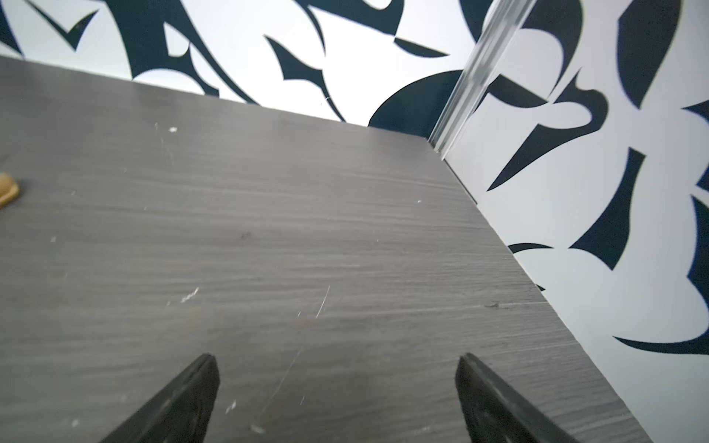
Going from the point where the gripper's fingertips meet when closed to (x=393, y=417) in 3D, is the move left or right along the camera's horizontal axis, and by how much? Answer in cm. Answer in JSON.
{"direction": "right", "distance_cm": 3.5}

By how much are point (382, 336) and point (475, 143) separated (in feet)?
1.324

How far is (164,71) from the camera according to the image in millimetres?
374

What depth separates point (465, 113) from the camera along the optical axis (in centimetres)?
46.1

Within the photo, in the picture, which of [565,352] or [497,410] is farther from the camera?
[565,352]

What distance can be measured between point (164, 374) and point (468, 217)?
340 mm

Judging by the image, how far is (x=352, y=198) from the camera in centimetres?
29.3

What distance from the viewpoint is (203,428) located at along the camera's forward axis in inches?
3.29

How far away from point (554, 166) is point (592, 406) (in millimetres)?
254

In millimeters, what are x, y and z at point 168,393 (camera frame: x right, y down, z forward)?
(-50, 47, 73)

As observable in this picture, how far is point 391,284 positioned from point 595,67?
0.340m

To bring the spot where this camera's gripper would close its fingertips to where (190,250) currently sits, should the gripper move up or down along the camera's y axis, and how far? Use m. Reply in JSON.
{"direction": "up", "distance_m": 0.031}

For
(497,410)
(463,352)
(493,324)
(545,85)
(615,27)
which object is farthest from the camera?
(545,85)

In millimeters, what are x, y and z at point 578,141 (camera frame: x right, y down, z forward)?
(288, -93, 298)

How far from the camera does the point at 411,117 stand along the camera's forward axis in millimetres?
484

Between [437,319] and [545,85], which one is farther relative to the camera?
[545,85]

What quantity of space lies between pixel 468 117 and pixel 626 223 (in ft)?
0.933

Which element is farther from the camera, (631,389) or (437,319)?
(631,389)

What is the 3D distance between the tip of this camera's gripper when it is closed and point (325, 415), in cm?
7.4

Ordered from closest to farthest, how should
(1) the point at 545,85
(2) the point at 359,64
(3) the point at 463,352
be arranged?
(3) the point at 463,352 → (1) the point at 545,85 → (2) the point at 359,64

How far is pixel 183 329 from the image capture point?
15.6 cm

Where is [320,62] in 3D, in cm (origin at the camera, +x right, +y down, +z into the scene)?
(-3.0, -24.3, 39.9)

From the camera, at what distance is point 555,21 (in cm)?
33.4

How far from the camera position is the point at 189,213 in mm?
217

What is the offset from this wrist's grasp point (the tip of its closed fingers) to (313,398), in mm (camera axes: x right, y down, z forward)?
(-14, 47, 54)

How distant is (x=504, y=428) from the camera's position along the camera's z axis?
6.9cm

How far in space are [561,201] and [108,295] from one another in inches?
18.05
